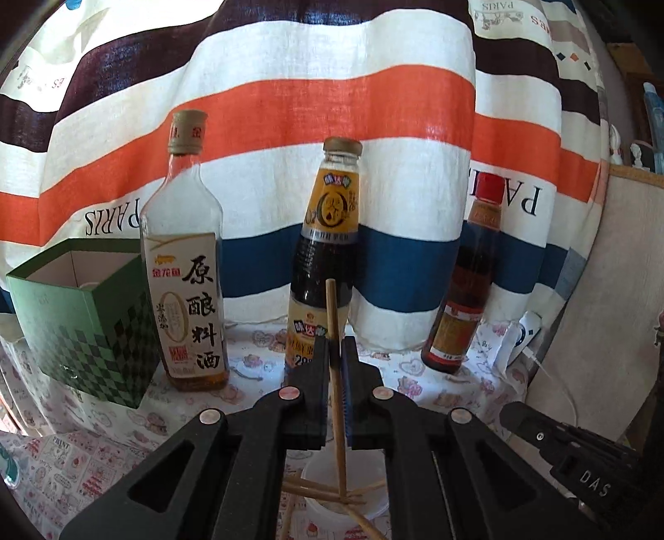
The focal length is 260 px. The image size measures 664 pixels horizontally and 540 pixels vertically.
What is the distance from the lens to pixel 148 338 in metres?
0.213

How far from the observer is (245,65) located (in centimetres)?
15.2

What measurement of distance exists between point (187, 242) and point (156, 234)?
0.027m

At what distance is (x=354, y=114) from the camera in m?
0.194

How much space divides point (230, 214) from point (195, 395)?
0.183 metres

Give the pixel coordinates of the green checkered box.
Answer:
(83,324)

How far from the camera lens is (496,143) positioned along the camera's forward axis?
231 millimetres

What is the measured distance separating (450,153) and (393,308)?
13.6 centimetres

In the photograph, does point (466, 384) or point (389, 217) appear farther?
point (466, 384)

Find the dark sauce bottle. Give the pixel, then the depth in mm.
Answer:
(326,266), 217 mm

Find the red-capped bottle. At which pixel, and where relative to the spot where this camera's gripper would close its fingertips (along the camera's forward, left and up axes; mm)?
(469, 283), offset (138, -164, 28)

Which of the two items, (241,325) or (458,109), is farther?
(241,325)

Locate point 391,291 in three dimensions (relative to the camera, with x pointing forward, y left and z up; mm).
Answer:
(210, -51, -12)

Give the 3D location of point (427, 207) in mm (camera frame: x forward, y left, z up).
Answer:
(178, -73, 53)

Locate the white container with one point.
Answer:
(364, 469)

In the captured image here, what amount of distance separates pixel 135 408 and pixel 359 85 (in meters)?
0.370

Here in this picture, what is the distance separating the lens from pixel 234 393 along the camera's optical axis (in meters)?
0.229

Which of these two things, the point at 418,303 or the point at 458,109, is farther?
the point at 418,303

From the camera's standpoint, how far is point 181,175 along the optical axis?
6.36 inches

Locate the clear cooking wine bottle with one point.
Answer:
[185,266]

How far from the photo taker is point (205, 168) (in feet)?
0.633

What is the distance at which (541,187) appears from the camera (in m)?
0.199
